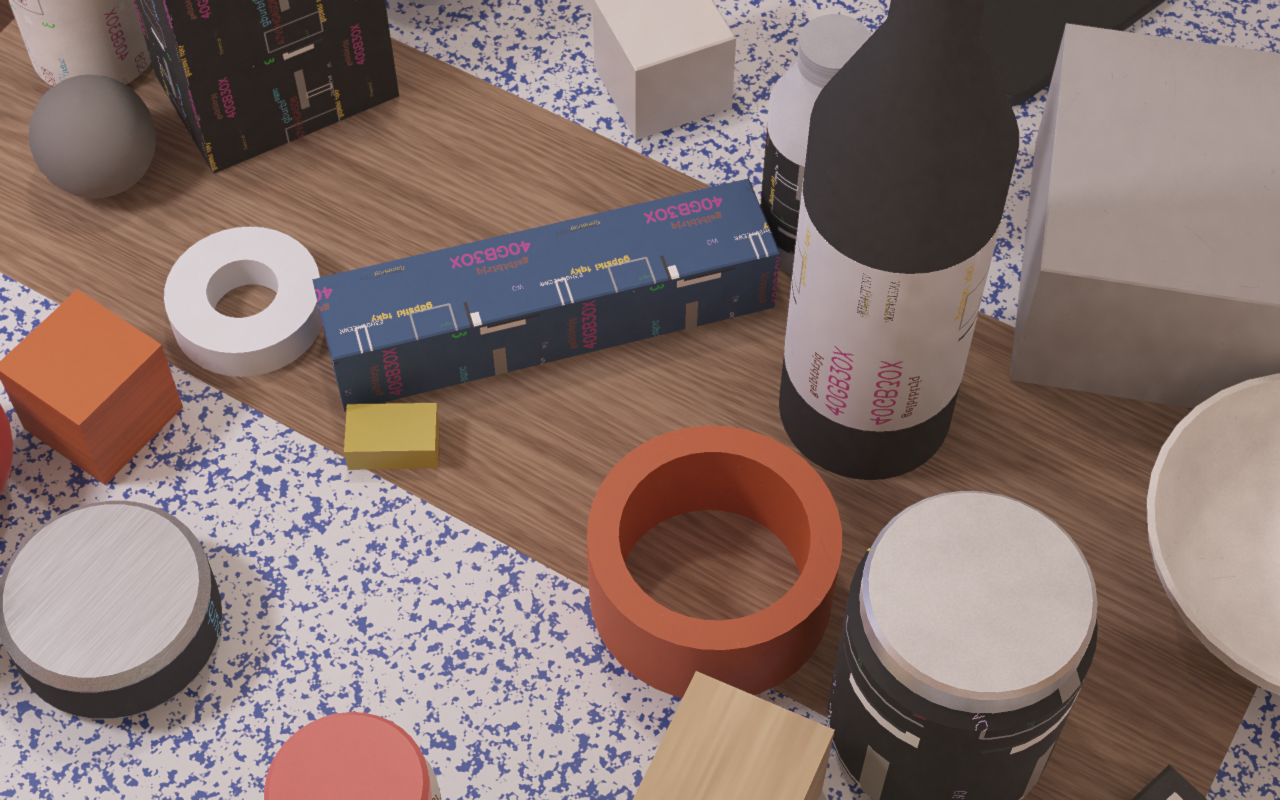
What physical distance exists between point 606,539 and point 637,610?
33 millimetres

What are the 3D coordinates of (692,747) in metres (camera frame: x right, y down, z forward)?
(0.019, 0.127, 0.741)

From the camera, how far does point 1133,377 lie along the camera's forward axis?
0.878 m

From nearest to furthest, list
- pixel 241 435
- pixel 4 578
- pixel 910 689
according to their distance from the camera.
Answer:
pixel 910 689, pixel 4 578, pixel 241 435

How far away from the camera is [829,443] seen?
855 mm

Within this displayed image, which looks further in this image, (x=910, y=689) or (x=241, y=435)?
(x=241, y=435)

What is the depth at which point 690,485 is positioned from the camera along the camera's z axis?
0.843 m

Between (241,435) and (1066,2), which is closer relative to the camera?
(241,435)

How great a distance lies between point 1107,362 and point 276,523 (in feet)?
1.188

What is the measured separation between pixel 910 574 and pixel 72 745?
342mm

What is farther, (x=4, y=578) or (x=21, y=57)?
(x=21, y=57)

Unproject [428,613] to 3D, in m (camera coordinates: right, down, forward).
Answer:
(-0.087, 0.088, 0.836)

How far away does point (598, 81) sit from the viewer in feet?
3.255

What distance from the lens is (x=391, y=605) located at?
0.838 m

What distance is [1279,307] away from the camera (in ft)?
2.688

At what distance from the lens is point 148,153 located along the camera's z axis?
93.1 cm

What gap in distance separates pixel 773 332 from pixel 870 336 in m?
0.134

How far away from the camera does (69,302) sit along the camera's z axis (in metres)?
0.860

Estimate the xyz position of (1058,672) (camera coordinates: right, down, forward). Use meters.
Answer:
(0.144, 0.093, 0.695)

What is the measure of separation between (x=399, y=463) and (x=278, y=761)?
0.203 meters

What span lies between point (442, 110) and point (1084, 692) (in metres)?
0.411

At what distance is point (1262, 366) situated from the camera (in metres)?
0.854

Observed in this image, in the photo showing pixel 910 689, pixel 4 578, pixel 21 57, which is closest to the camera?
pixel 910 689
